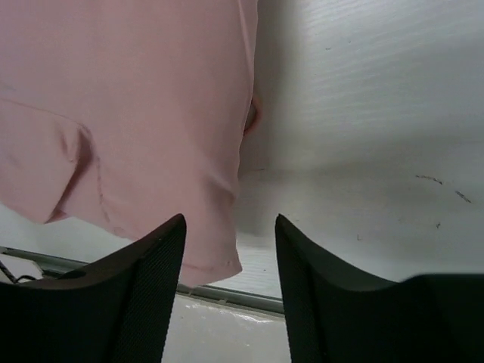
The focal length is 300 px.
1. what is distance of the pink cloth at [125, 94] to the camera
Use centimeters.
Around 22.2 centimeters
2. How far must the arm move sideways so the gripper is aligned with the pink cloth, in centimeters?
Left: 8.3 centimeters
